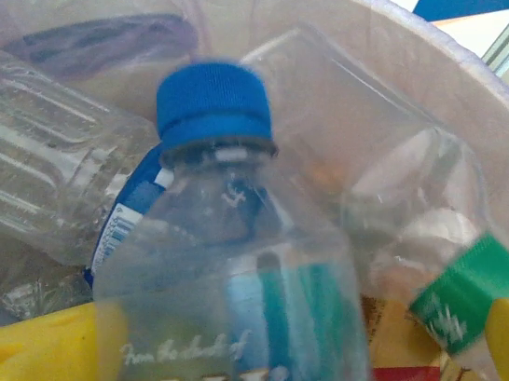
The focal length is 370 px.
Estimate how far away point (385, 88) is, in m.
0.18
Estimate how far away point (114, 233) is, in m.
0.12
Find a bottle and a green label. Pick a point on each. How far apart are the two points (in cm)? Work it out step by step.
Bottle: at (71, 148), depth ≈ 13.5 cm
Green label: at (452, 306), depth ≈ 10.3 cm
Gap across the image ≈ 13.7 cm
Depth gap = 13.5 − 10.3 = 3.2 cm
Total distance = √(gap across the image² + depth gap²) = √(13.7² + 3.2²) = 14.1 cm
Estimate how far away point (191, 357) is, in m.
0.07
